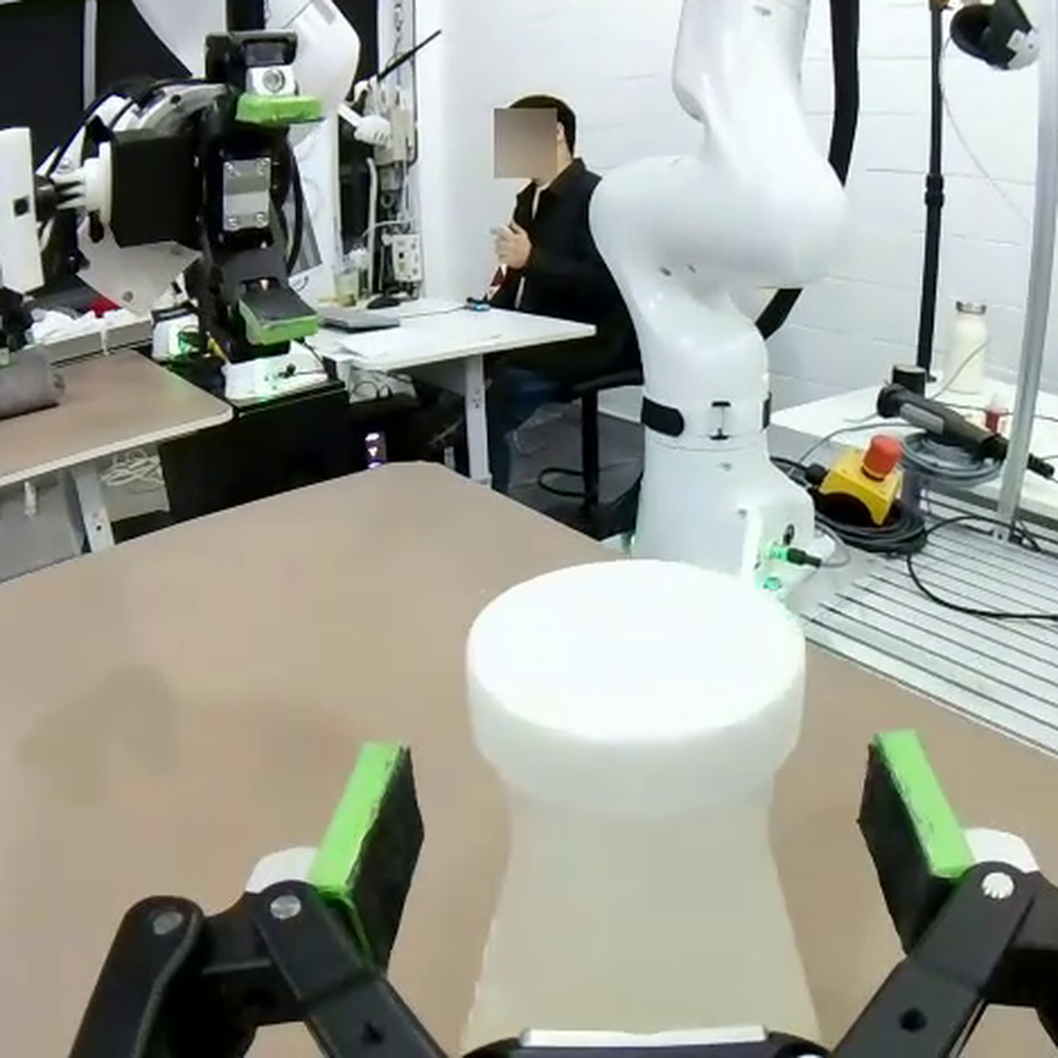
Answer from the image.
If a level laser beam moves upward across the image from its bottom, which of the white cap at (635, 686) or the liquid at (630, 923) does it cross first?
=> The liquid.
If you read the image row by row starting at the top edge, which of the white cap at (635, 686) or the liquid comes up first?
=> The white cap.
